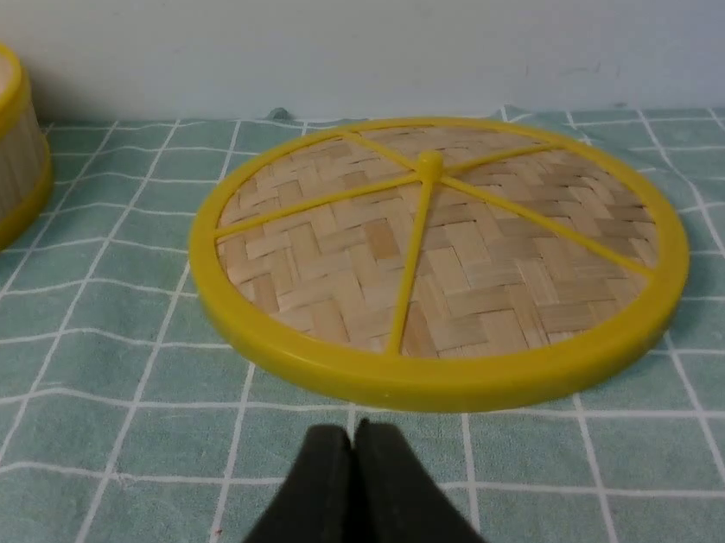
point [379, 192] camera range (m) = 0.414
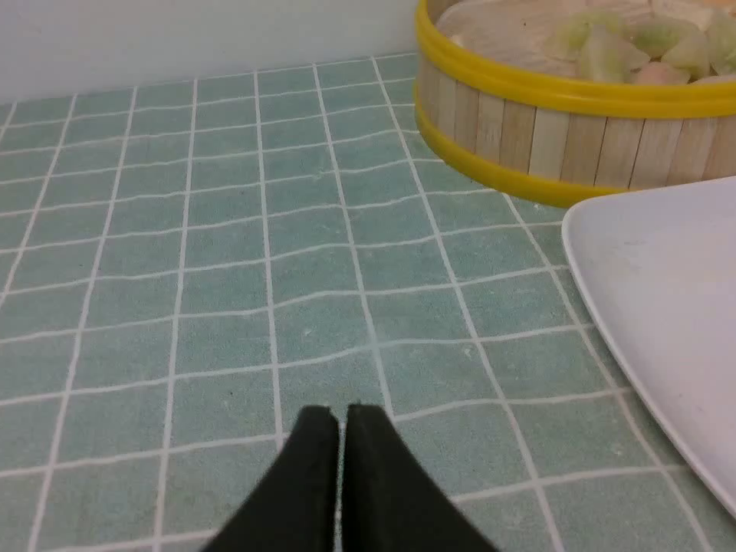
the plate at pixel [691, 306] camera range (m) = 0.326
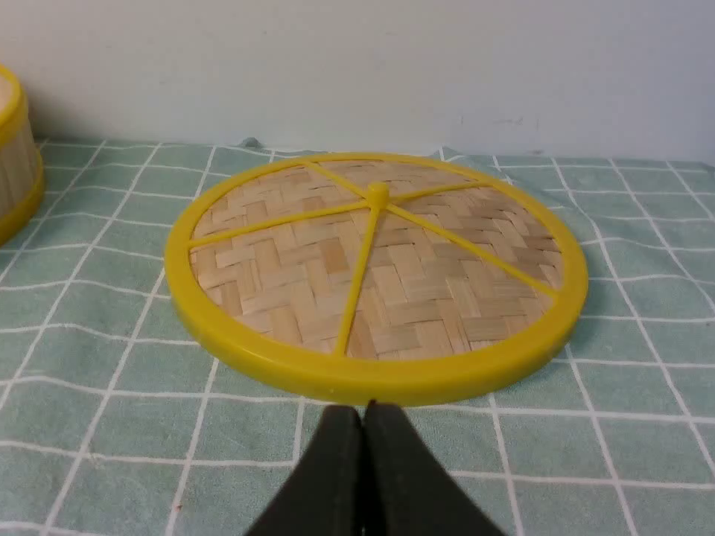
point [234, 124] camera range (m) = 0.562
